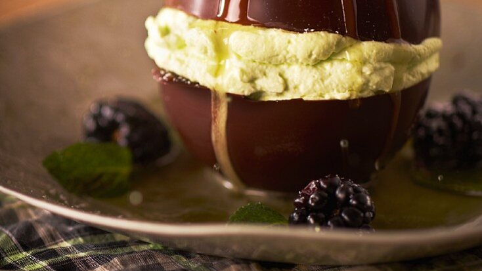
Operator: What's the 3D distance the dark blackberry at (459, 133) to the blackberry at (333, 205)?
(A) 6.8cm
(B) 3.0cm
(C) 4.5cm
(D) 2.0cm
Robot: A
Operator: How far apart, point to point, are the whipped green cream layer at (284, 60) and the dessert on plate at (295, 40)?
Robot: 0.6cm.
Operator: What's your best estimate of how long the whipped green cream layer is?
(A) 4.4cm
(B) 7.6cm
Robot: B
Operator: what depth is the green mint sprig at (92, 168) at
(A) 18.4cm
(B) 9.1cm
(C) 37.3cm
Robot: C
